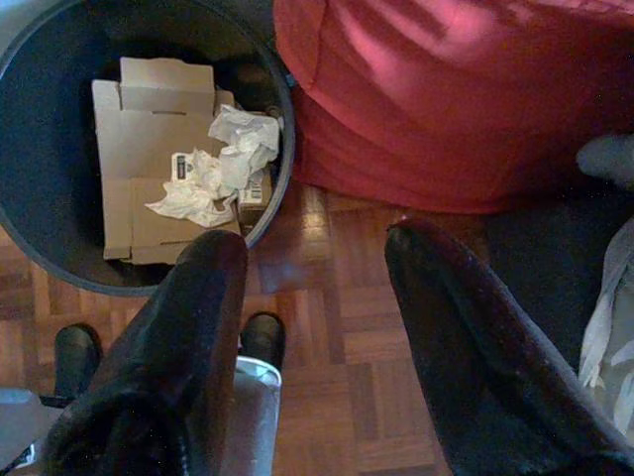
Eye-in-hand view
How far is the point at (375, 313) from me, looking through this camera?
Answer: Roughly 64.4 cm.
How far is the flattened cardboard box at pixel (149, 138) from me, looking through this camera?
Answer: Roughly 48.9 cm.
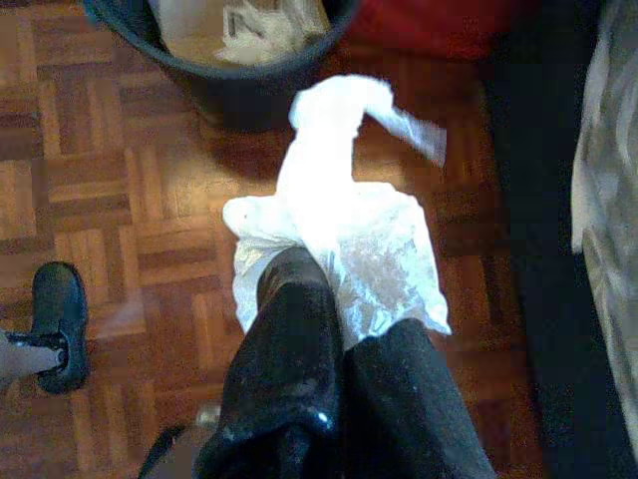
How far is the crumpled white tissue at pixel (344, 191) from me, looking through this camera?
Answer: Roughly 9.2 cm.
How far is the point at (33, 298) from me, looking through this camera?
Answer: Roughly 62.9 cm.
